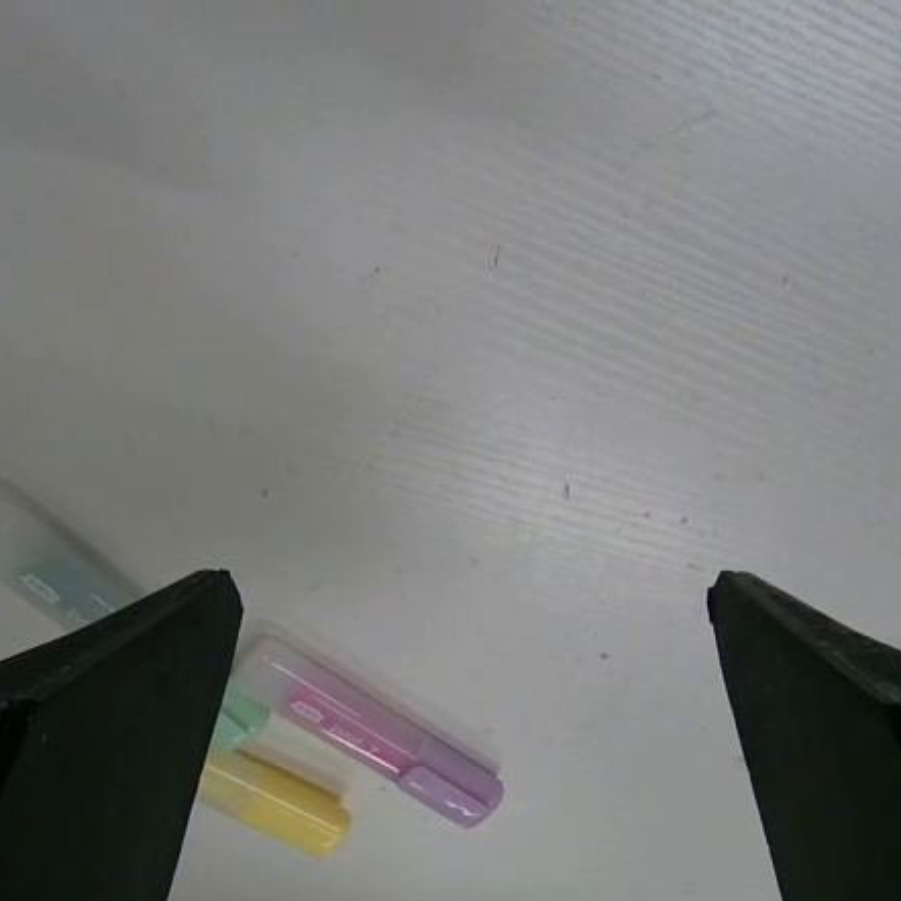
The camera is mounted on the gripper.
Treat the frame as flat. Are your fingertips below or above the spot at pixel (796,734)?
above

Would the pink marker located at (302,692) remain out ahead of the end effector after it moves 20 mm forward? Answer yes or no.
yes

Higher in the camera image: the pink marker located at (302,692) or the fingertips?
the fingertips

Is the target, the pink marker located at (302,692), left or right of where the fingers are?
left

